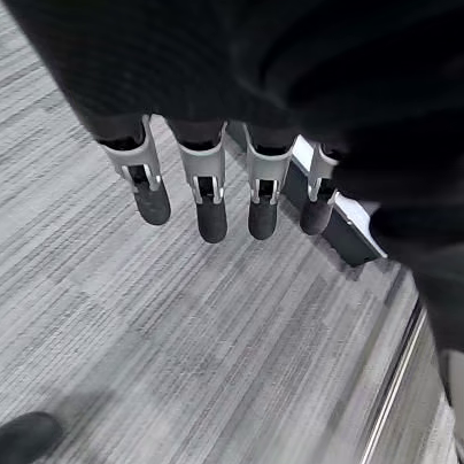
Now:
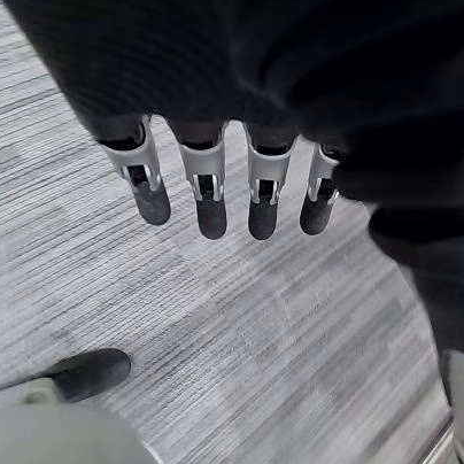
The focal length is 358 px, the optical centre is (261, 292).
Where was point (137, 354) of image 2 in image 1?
[62, 409]
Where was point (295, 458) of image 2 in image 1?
[262, 457]
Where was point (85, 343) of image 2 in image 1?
[1, 418]
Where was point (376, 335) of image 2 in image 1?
[310, 314]
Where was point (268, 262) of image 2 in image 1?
[182, 274]
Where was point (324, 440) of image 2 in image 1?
[285, 430]
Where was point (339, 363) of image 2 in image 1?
[281, 352]
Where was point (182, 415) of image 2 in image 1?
[132, 455]
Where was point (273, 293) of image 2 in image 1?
[197, 303]
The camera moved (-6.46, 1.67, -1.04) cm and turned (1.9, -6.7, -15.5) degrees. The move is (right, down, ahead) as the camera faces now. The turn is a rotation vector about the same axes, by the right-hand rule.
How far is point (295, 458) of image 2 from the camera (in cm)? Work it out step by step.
Same point in image 1: (262, 457)
Lens distortion: small
Corrected for the turn = (262, 457) rotated by (-1.9, 6.7, 15.5) degrees = (257, 471)
Parallax in x = 257 - 295 = -38 px
Pixels from centre = 257 - 261 = -4 px
Depth = (focal length × move right - pixels from centre × move ahead) / parallax = (358 × (-6.46) - (-4) × (-1.04)) / (-38) = (-2312.68 - 4.16) / (-38) = -2316.84 / (-38) = 61.0 cm
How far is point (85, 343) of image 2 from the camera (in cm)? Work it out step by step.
Same point in image 1: (1, 418)
Lens distortion: small
Corrected for the turn = (1, 418) rotated by (-1.9, 6.7, 15.5) degrees = (35, 357)
Parallax in x = 35 - 85 = -50 px
Pixels from centre = 35 - 261 = -226 px
Depth = (focal length × move right - pixels from centre × move ahead) / parallax = (358 × (-6.46) - (-226) × (-1.04)) / (-50) = (-2312.68 - 235.04) / (-50) = -2547.72 / (-50) = 51.0 cm
